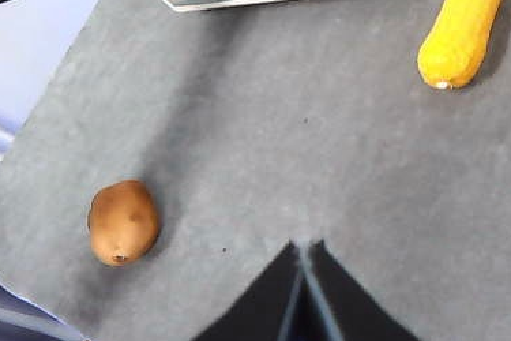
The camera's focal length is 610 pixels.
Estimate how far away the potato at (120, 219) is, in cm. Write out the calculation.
Real size ≈ 7.6 cm
Opposite edges: (108, 187), (135, 259)
Apparent size = √((135 − 108)² + (259 − 187)²) = 77 px
Depth = focal length × real size ÷ apparent size = 610 × 7.6 ÷ 77 = 60.2 cm
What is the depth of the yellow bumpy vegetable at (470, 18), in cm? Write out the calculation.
Real size ≈ 3.9 cm
Opposite edges: (442, 6), (489, 27)
Apparent size = √((489 − 442)² + (27 − 6)²) = 51 px
Depth = focal length × real size ÷ apparent size = 610 × 3.9 ÷ 51 = 46.6 cm
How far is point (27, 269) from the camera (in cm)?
71.1
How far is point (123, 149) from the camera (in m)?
0.713
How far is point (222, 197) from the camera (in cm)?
57.3
